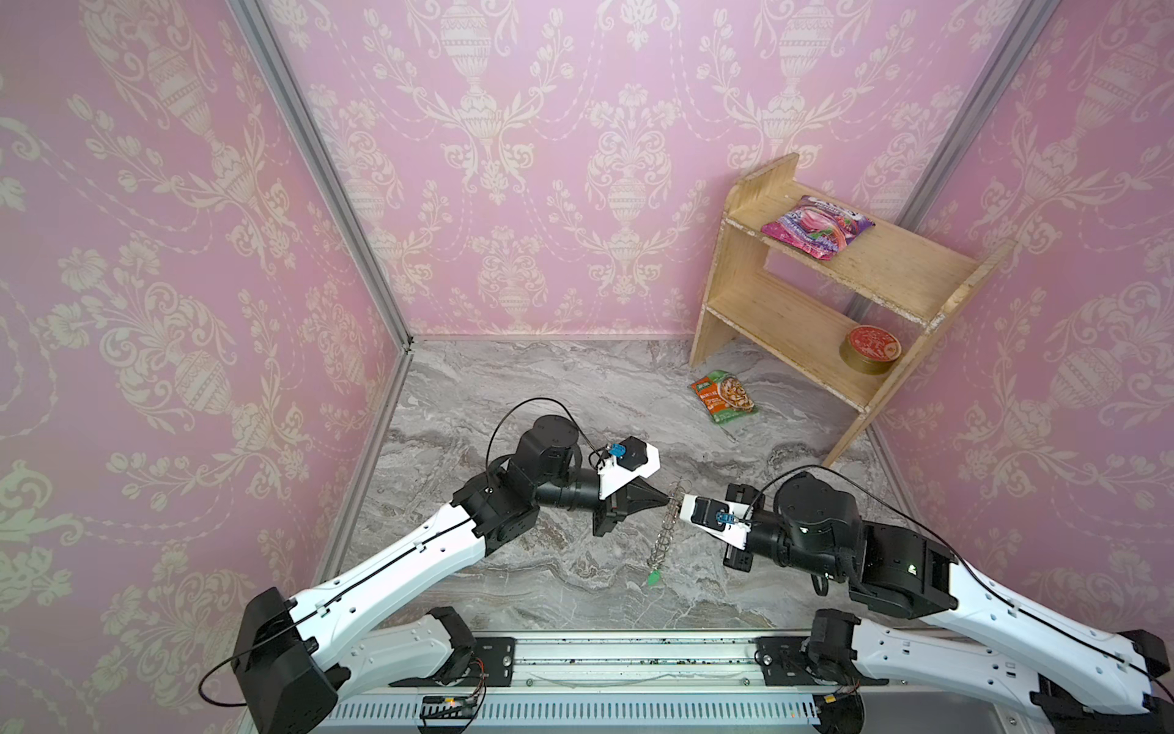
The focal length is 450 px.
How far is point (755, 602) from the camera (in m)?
0.806
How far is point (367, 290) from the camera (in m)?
1.107
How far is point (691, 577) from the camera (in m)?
0.835
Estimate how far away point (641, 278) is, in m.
1.129
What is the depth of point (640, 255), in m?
1.080
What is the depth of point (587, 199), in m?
0.974
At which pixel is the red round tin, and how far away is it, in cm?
(871, 349), 86.6 cm
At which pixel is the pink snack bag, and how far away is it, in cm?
(819, 227), 76.7 cm
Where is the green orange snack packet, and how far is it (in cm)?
(725, 398), 109.1 cm
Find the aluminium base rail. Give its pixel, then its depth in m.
(765, 673), 0.732 m
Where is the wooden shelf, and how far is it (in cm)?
(860, 354), 86.1 cm
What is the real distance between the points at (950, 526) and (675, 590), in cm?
55.6
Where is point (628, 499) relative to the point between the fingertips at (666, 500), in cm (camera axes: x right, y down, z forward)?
-5.7, -1.5, -5.0
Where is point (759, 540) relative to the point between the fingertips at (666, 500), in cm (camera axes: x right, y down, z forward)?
9.4, 1.9, -10.5
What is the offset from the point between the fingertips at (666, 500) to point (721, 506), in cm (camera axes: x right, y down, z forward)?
4.1, -3.0, -13.6
